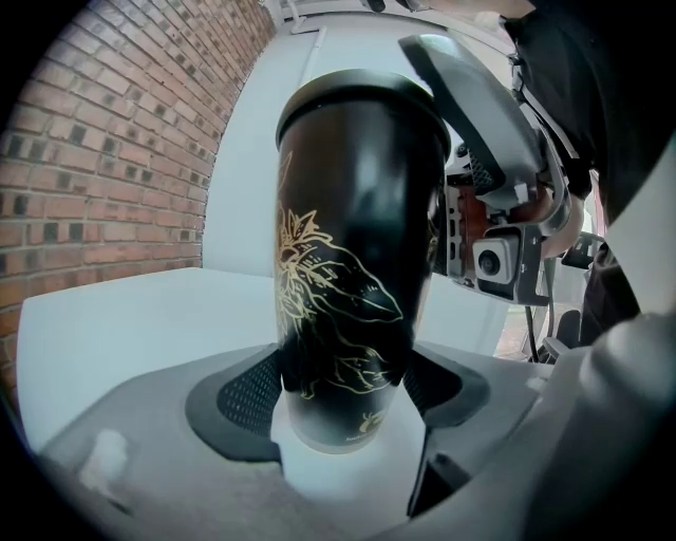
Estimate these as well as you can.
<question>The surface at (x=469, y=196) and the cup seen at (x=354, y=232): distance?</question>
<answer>11.1 cm.</answer>
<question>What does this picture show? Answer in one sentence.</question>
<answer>It shows a close fisheye view of a black tumbler with a gold plant design between the jaws of a gripper, with a brick wall to the left.</answer>
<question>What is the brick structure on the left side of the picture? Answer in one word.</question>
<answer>Wall</answer>
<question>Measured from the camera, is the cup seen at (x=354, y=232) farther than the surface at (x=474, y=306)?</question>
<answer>No.</answer>
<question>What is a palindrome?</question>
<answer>A palindrome is a word or phrase that reads the same forwards and backwards, such as "level".</answer>
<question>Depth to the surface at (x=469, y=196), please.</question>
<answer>9.8 cm.</answer>
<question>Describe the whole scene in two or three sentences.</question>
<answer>A black tumbler with gold leaf and flower line art stands on a white surface, between the dark textured pads of a gripper. A brick wall runs along the left side, and on the right there is another grey and black device with a small camera attached. The view is a round, fisheye one with dark corners.</answer>
